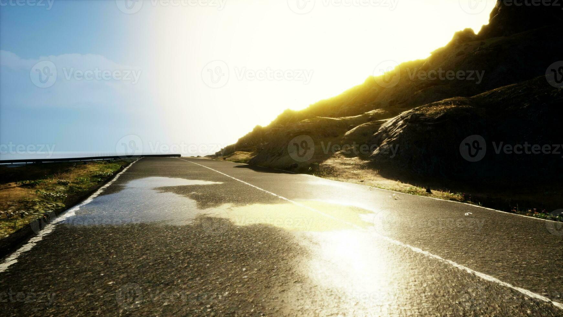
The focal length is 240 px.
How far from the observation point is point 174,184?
38.5 feet

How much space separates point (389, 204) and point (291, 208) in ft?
11.0

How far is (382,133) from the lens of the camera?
985 inches

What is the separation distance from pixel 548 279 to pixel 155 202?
28.6ft

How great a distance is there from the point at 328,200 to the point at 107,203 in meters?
7.02

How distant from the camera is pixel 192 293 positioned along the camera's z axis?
265cm

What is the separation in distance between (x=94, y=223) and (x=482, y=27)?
78.6 meters

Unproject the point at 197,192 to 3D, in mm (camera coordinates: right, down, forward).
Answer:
(-3377, 1355, 9672)

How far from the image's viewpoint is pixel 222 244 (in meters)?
4.18

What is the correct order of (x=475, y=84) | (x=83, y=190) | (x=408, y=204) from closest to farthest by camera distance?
(x=408, y=204), (x=83, y=190), (x=475, y=84)

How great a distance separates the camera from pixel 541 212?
26.4 ft

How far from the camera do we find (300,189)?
11.1 meters

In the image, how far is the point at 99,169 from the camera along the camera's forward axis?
18844 mm

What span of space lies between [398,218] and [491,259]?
253 cm

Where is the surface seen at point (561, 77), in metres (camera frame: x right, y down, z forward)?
(20.60, -5.93, 17.72)

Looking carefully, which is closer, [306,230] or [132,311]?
[132,311]

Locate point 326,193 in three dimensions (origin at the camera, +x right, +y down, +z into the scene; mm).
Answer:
(1894, 1449, 10055)

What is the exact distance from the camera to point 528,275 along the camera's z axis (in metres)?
3.20

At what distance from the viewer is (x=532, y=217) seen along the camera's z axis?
6324mm

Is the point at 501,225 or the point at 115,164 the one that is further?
the point at 115,164

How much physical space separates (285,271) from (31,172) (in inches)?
1185

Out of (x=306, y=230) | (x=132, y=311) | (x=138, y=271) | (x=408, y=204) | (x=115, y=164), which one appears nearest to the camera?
(x=132, y=311)

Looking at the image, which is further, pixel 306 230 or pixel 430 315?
pixel 306 230
